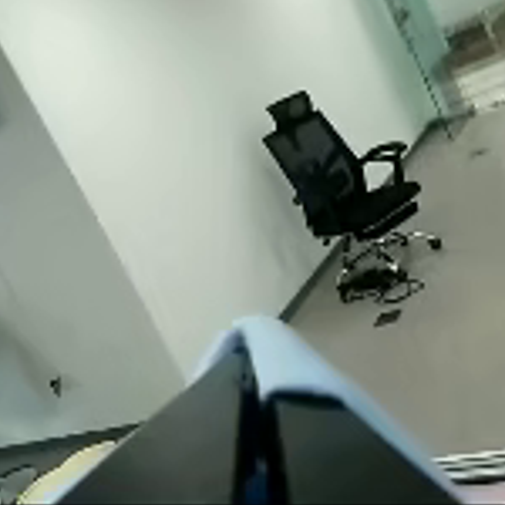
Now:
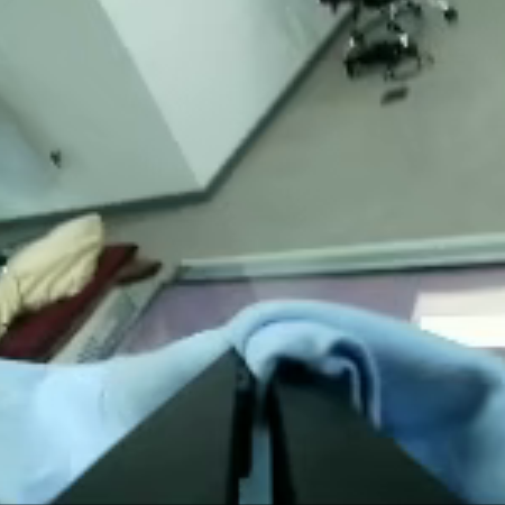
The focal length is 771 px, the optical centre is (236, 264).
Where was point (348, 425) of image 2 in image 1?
on the gripper
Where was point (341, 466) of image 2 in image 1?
on the gripper
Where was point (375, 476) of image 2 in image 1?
on the gripper
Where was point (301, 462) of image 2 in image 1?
on the gripper
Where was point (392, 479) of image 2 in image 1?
on the gripper
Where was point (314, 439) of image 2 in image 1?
on the gripper
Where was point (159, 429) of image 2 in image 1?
on the gripper
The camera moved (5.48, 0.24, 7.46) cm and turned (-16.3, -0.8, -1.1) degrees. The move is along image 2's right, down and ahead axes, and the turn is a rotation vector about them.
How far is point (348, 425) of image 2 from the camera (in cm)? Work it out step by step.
In image 1: it moves with the camera, so can't triangulate
Depth by eye ≈ 15.4 cm
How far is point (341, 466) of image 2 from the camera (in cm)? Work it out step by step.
In image 1: it moves with the camera, so can't triangulate
Depth by eye ≈ 13.8 cm
